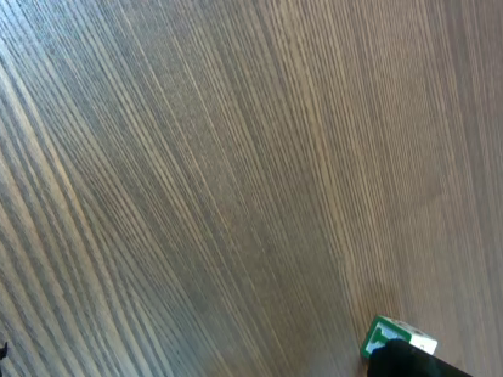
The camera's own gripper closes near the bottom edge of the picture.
Q: how far are the fingertips from the green-and-white cube located at (389, 328)?
That's about 0.220 meters.
